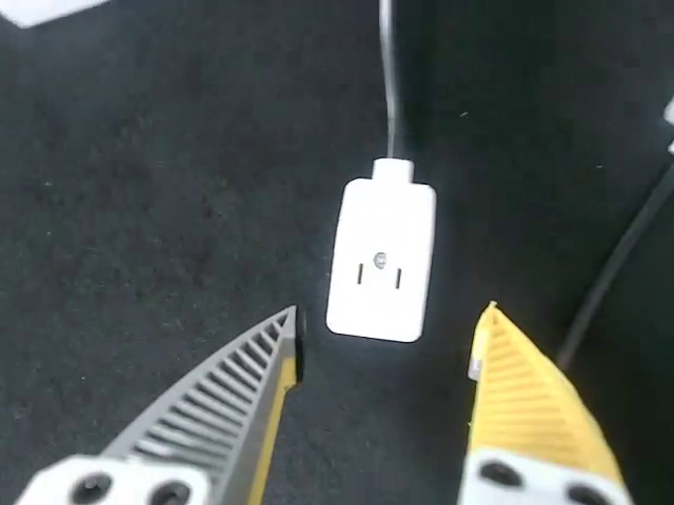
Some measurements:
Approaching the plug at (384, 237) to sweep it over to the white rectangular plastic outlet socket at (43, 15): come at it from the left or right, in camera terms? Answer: right
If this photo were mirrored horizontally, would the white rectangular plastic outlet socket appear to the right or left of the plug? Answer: right
